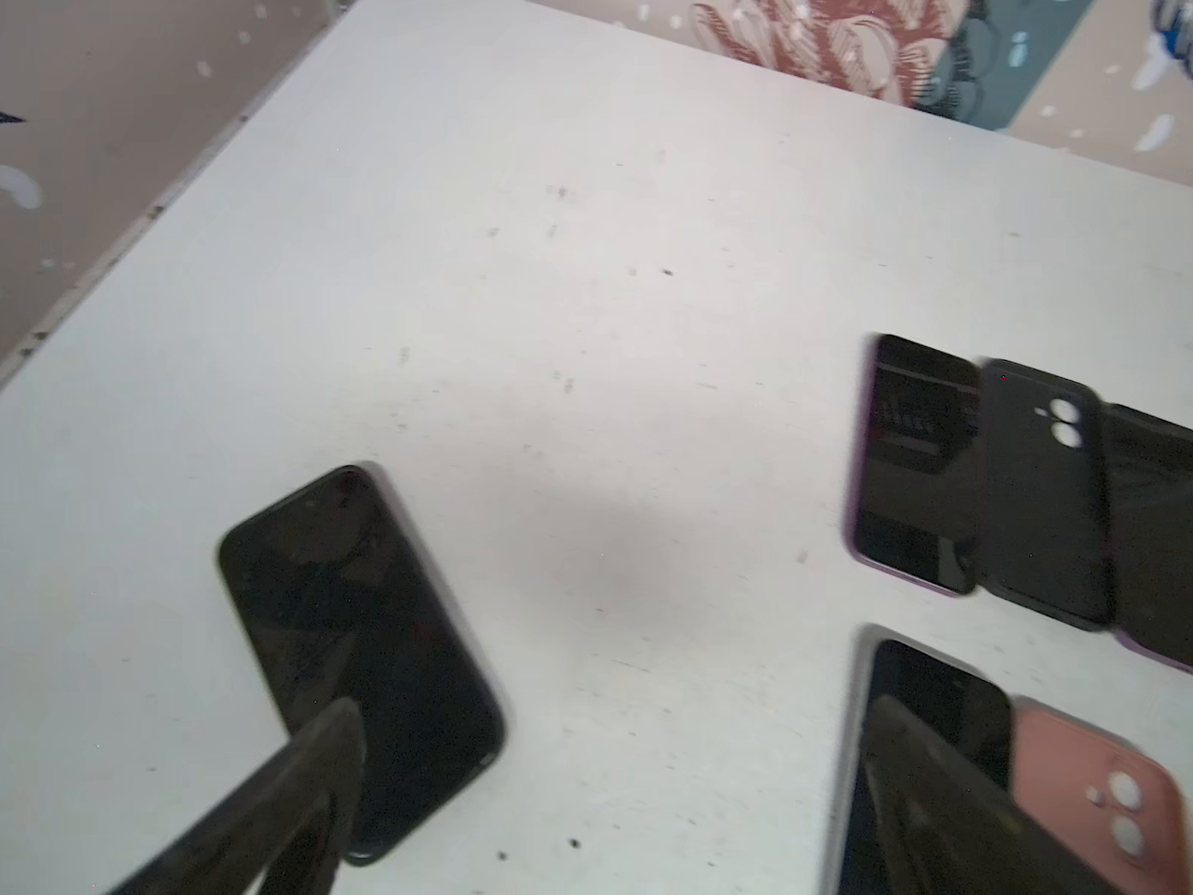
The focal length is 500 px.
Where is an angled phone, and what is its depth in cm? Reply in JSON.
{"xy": [1046, 501], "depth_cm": 29.2}
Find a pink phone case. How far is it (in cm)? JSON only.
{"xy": [1071, 766], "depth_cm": 23.8}
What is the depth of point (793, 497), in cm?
28.3
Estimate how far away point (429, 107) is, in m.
0.392
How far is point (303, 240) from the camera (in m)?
0.325
